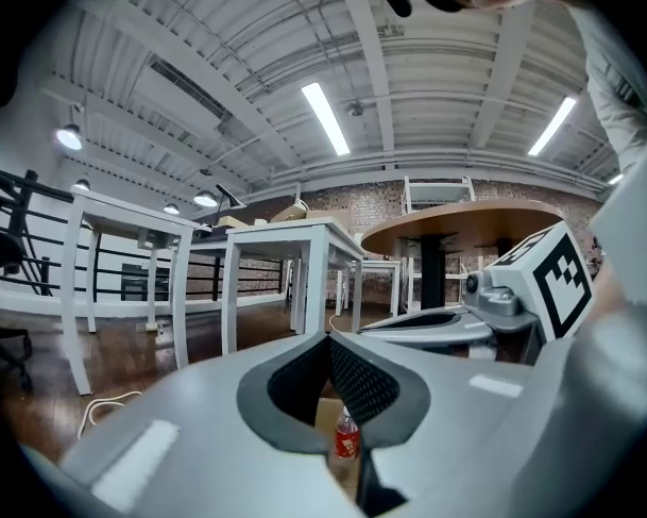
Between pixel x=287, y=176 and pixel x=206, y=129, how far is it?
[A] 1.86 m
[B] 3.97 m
A
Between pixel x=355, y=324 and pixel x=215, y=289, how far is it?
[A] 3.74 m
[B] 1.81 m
B
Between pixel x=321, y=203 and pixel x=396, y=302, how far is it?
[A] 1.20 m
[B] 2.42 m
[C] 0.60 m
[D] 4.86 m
B
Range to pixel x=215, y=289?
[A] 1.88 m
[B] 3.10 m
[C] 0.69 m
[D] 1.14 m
A
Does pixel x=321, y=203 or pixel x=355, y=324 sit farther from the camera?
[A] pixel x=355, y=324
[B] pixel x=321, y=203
B
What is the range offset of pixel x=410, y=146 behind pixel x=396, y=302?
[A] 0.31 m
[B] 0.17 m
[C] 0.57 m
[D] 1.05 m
C
